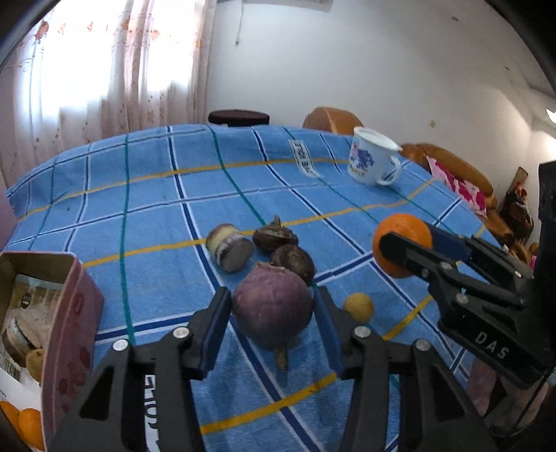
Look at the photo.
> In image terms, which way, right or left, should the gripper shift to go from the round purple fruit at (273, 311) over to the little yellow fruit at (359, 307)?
right
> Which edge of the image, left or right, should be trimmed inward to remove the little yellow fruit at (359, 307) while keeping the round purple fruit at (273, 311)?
right
